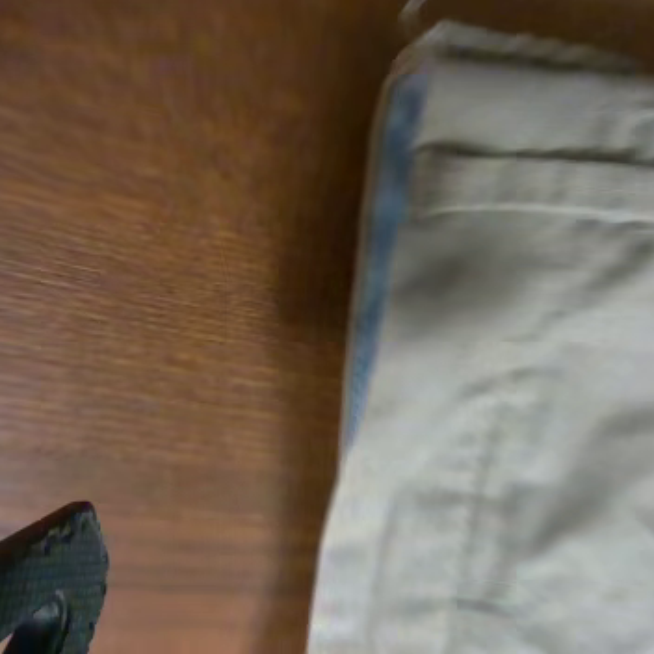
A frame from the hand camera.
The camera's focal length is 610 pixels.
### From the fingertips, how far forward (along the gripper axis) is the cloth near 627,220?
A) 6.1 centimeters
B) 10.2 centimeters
A)

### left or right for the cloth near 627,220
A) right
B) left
A)

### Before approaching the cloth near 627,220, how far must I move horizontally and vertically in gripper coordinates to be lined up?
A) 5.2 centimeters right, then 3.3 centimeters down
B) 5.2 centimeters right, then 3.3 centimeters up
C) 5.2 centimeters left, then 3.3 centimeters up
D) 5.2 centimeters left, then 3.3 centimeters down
B)

